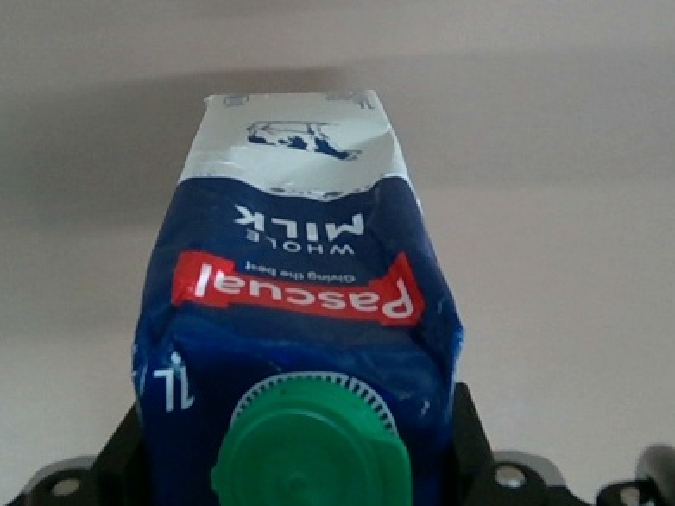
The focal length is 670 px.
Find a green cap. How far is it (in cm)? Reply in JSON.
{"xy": [313, 474], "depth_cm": 10.8}
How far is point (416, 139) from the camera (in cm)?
37.5
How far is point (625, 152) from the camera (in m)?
0.386
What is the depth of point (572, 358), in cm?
45.6
